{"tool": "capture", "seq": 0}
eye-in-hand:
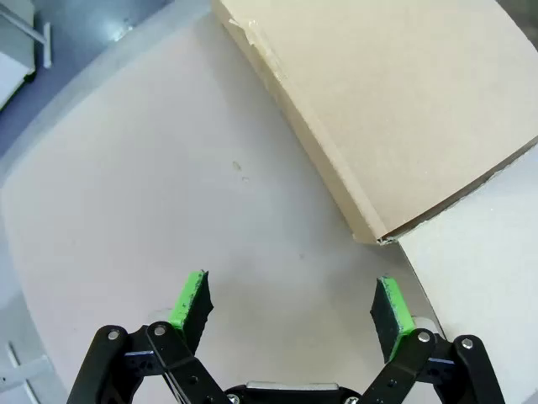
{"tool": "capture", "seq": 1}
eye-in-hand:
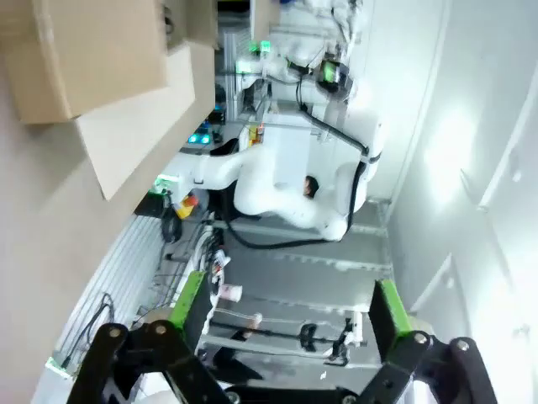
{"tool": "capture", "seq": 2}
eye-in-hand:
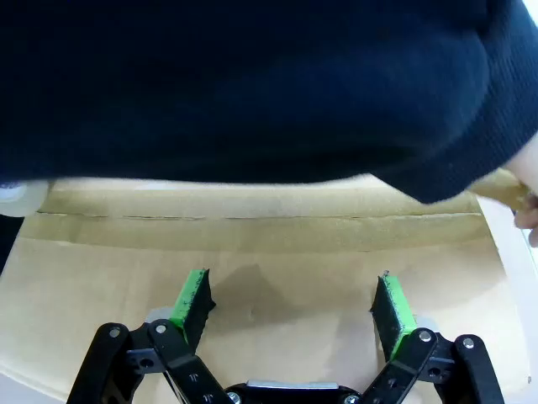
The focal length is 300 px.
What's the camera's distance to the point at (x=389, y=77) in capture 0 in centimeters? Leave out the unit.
12.6
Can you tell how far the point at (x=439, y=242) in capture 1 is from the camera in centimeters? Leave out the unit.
271.7
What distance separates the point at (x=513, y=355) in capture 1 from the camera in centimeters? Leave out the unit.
132.0
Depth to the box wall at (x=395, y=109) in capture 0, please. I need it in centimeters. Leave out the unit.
12.4
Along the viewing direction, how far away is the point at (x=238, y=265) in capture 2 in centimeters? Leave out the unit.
15.8
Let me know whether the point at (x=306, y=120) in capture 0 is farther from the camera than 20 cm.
No
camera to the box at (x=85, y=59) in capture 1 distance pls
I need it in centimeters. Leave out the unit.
26.0
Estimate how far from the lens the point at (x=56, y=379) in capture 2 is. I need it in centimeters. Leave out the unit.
11.7
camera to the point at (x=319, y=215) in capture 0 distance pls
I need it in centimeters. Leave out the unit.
23.8
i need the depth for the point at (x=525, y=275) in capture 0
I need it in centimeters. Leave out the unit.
10.8
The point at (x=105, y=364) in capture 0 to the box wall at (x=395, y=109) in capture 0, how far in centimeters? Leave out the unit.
15.0
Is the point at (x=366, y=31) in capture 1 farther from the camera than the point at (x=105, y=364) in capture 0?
Yes
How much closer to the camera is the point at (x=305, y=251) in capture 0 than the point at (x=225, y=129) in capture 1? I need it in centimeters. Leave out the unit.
212.2
